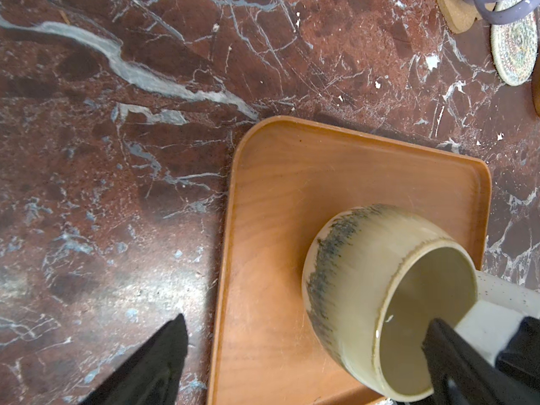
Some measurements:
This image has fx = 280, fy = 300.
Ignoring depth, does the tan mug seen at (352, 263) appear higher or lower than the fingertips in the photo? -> In the photo, the tan mug seen at (352, 263) appears higher than the fingertips.
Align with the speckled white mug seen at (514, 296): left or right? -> I'm going with right.
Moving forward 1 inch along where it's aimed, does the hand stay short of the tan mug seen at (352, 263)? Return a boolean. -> True
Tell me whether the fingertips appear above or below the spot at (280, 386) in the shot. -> In the shot, the fingertips are above the spot at (280, 386).
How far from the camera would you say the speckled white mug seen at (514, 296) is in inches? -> Maybe 9.5 inches.
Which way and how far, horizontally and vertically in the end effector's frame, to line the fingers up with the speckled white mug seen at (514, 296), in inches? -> Move 7.1 inches to the right and 4.2 inches down.
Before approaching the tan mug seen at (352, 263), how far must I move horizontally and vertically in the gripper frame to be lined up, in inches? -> The sideways and vertical offset from the gripper's axis to the tan mug seen at (352, 263) is 1.1 inches to the right and 1.0 inches down.
